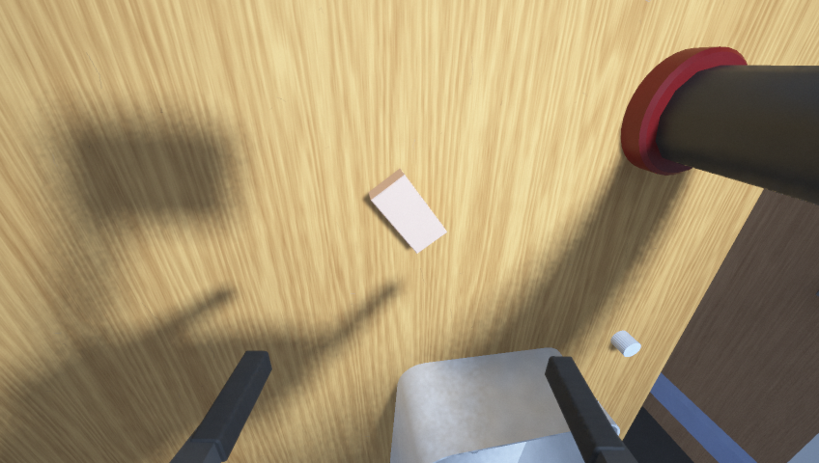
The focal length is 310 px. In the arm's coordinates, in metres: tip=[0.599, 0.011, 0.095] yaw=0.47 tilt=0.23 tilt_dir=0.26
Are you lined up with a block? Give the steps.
Block: at (407, 211)
Where the gripper would land: (371, 219)
Gap right in the image ≈ 0.023 m
Gap up in the image ≈ 0.012 m
Image right, in the arm's axes = (cos(yaw), sin(yaw)) = (cos(0.47), sin(0.47)) = (0.892, 0.453)
Image up, in the arm's axes = (-sin(yaw), cos(yaw)) = (-0.453, 0.892)
Move = gap right × image right + gap up × image up = 0.023 × (0.892, 0.453) + 0.012 × (-0.453, 0.892) = (0.015, 0.021) m
New position = tip + move = (0.599, 0.011) + (0.015, 0.021) = (0.614, 0.032) m
Length of the move = √(0.015² + 0.021²) = 0.026 m
Lined up (within 0.02 m)? 0.026 ≥ 0.02, so no
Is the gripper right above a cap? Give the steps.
Cap: at (625, 343)
Where the gripper would land: (371, 219)
Gap right in the image ≈ 0.278 m
Gap up in the image ≈ -0.174 m
Image right, in the arm's axes = (cos(yaw), sin(yaw)) = (cos(0.47), sin(0.47)) = (0.892, 0.453)
Image up, in the arm's axes = (-sin(yaw), cos(yaw)) = (-0.453, 0.892)
Move = gap right × image right + gap up × image up = 0.278 × (0.892, 0.453) + (-0.174) × (-0.453, 0.892) = (0.327, -0.029) m
New position = tip + move = (0.599, 0.011) + (0.327, -0.029) = (0.926, -0.018) m
Length of the move = √(0.327² + (-0.029)²) = 0.328 m
Lined up (within 0.02 m)? 0.328 ≥ 0.02, so no
